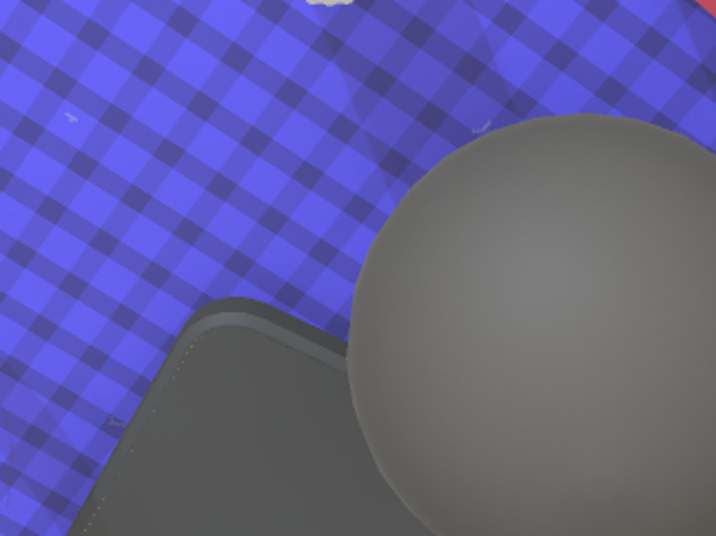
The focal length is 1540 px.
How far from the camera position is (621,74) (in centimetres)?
23.4

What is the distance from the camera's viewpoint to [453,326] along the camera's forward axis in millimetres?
192

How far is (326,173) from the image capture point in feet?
0.803

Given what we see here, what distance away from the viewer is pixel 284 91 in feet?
0.782

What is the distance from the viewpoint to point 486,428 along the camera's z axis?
0.624ft
